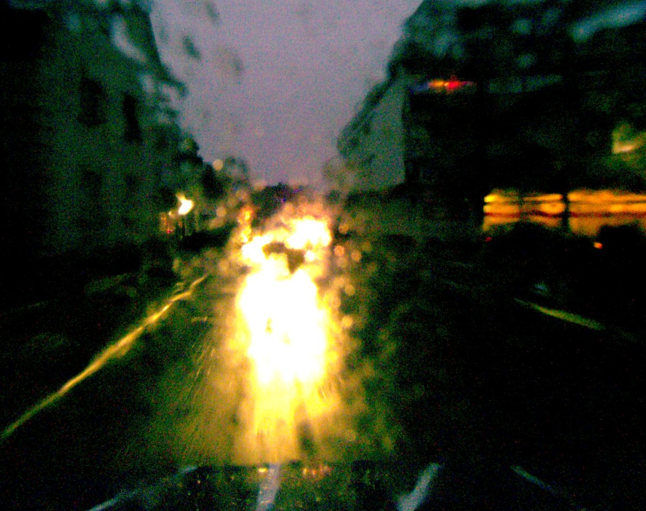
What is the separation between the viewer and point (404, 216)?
94.2 ft

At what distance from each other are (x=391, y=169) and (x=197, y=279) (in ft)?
56.4

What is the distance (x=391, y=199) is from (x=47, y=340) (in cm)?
2749

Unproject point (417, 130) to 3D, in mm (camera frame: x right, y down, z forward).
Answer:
(4601, -6173, 23723)

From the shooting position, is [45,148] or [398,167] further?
[398,167]

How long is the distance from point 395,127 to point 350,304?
19.2 m

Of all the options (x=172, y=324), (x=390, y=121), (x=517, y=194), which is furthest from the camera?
(x=390, y=121)

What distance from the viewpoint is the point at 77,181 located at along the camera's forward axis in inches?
434

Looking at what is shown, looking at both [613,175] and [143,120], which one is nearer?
[143,120]

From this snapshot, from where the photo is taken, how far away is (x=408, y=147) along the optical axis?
25.1m

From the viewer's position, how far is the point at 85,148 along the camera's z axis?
11383mm

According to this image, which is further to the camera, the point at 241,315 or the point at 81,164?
the point at 81,164

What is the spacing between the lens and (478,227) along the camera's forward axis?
84.2ft

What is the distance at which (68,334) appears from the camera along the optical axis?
23.2 feet

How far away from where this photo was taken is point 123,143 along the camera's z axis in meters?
13.6

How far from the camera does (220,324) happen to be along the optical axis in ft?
26.7

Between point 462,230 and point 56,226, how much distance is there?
20428 millimetres

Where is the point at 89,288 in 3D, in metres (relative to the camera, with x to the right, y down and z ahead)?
(-5.47, 0.77, 10.60)

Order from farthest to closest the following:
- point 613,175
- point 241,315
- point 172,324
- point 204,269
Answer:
point 613,175
point 204,269
point 241,315
point 172,324

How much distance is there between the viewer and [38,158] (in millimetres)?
9464

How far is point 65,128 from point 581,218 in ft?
64.1

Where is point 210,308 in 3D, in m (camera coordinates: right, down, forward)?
(-2.36, 1.11, 9.66)

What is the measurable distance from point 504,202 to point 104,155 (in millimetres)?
20211
